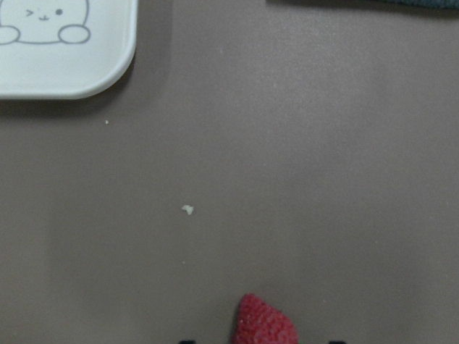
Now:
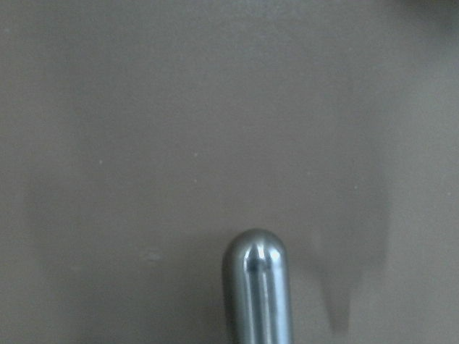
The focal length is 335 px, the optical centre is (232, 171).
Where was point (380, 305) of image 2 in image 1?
out of view
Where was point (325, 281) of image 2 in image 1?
out of view
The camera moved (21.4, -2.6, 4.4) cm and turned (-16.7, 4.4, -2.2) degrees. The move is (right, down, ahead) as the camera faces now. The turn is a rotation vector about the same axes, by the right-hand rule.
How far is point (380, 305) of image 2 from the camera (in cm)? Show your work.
Match in image 1: out of view, so can't triangulate
Estimated depth ~ 15.8 cm
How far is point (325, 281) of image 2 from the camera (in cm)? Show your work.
Match in image 1: out of view, so can't triangulate
Estimated depth ~ 15.5 cm
